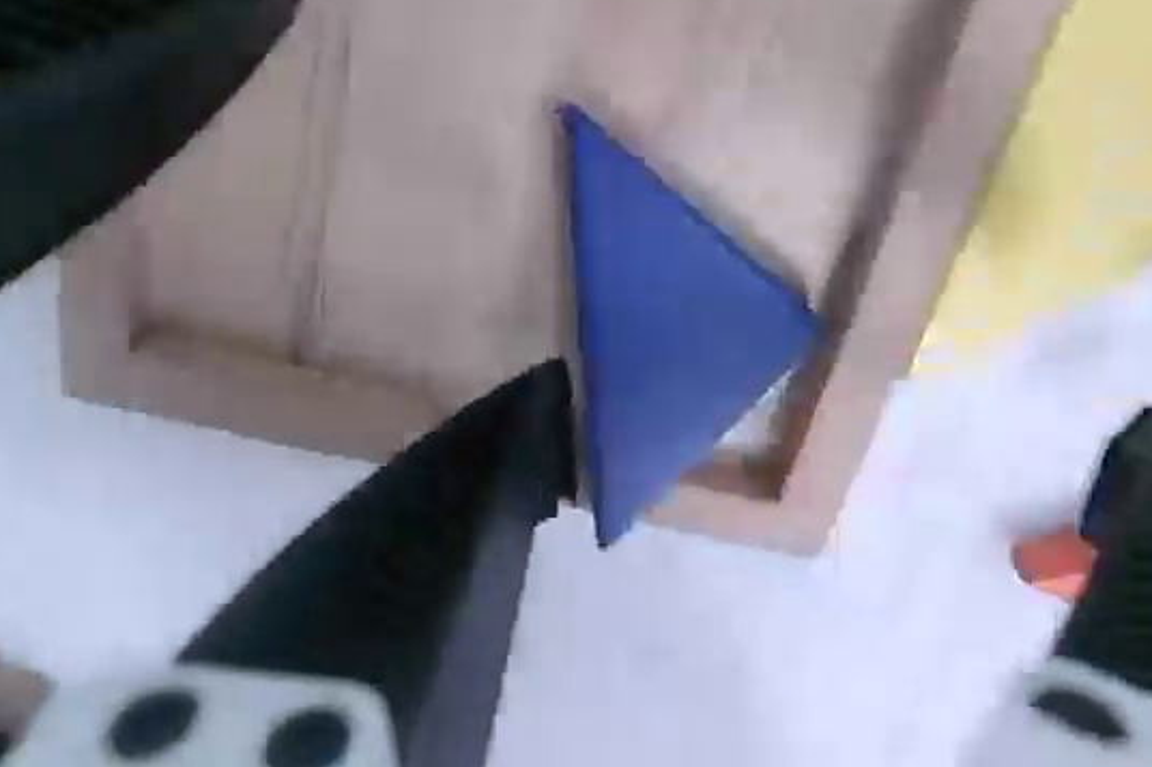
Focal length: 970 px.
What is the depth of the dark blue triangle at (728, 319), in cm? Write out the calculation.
Actual size ≈ 3.4 cm
Edges: (579, 327), (813, 315)
Apparent size = sqrt((813 - 579)^2 + (327 - 315)^2) = 234 px
Distance = focal length * actual size / apparent size = 970 * 3.4 / 234 = 14.1 cm
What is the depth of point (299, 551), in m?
0.094
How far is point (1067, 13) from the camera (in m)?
0.127
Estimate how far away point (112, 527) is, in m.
0.168
